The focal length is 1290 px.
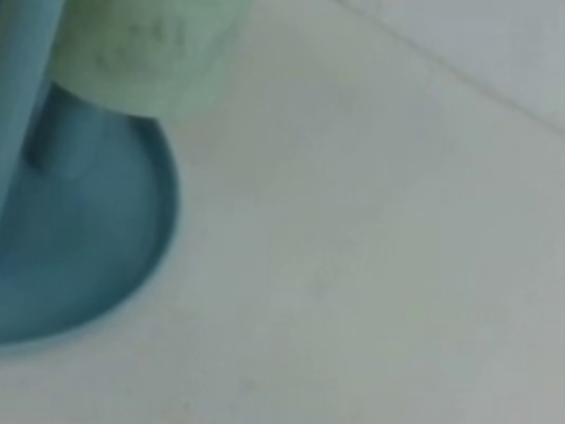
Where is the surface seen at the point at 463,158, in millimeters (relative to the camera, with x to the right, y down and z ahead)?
(79, -23, 582)

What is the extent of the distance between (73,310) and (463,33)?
0.273 m

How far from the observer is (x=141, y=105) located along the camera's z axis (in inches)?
16.76

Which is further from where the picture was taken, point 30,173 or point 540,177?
point 540,177

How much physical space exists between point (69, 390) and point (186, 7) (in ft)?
0.419

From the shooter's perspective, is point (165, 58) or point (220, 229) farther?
point (220, 229)

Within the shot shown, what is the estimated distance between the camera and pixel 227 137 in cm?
52.8

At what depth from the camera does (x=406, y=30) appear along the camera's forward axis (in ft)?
2.078

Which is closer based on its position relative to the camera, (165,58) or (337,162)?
(165,58)

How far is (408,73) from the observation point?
0.611 metres

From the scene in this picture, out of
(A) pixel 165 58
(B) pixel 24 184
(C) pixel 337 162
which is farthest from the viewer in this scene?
(C) pixel 337 162

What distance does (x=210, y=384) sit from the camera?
43.6cm

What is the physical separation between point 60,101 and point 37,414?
113 mm

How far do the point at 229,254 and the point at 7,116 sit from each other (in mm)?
133

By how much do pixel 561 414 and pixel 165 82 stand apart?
0.648ft

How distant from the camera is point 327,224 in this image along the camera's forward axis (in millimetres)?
516

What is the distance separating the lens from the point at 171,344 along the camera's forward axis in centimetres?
44.1

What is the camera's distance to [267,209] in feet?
1.667

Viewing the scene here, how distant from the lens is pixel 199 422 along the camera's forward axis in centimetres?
42.3

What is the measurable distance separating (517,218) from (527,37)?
0.096 m

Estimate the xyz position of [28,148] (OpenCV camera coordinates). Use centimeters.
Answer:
(-9.3, -2.4, 46.9)

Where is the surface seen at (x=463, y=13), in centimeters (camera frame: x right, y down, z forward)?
(8.3, -9.2, 62.0)

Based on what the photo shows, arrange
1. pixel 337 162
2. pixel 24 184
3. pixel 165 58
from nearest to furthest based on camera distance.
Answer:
pixel 165 58
pixel 24 184
pixel 337 162
